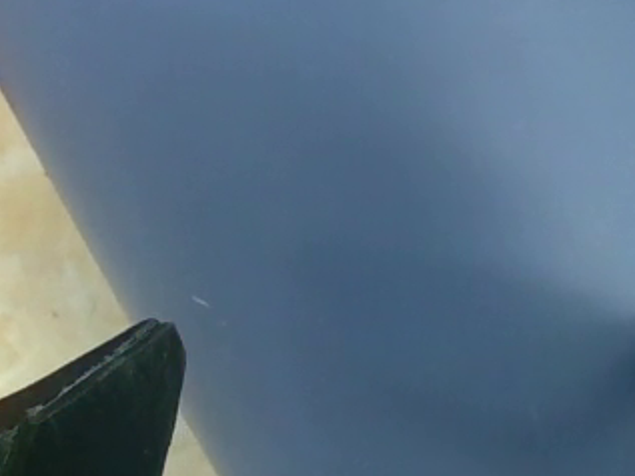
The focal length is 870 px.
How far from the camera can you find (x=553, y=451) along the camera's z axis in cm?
16.1

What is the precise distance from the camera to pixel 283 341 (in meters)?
0.181

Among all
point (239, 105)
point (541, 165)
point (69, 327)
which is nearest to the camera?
point (541, 165)

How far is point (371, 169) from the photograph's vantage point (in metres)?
0.163

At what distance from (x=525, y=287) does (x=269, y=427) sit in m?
0.068

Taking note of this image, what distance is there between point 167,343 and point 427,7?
0.245 ft

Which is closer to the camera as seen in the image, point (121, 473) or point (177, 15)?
point (121, 473)

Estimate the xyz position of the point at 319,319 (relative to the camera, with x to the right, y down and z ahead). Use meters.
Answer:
(0.001, 0.016, 0.175)

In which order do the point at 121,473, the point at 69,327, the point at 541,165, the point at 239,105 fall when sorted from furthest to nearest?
the point at 69,327 → the point at 239,105 → the point at 541,165 → the point at 121,473

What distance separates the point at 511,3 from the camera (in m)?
0.153

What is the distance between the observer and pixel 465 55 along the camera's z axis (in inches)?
6.09

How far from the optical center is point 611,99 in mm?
150

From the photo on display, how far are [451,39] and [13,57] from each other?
10.5 cm

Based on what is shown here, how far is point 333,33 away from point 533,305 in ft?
0.204

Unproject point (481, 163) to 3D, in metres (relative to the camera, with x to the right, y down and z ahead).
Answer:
(0.030, -0.014, 0.155)

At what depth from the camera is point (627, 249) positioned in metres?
0.149

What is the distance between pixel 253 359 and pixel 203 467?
0.206 meters

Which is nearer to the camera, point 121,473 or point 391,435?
point 121,473

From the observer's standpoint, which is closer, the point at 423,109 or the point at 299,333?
the point at 423,109

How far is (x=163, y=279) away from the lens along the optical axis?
19.5 centimetres

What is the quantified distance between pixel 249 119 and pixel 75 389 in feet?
0.244

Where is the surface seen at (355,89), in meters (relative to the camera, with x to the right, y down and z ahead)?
(0.007, -0.028, 0.161)

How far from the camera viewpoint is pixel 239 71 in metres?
0.169
